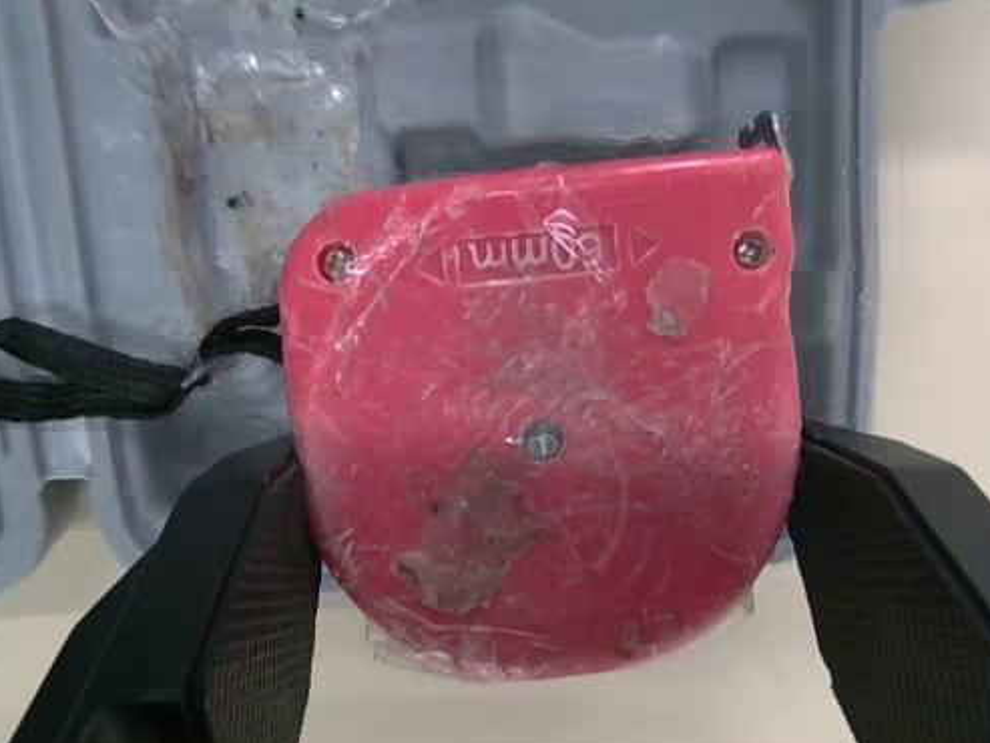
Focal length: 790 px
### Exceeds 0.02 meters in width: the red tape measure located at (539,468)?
yes

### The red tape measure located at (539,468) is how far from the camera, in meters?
0.086 meters

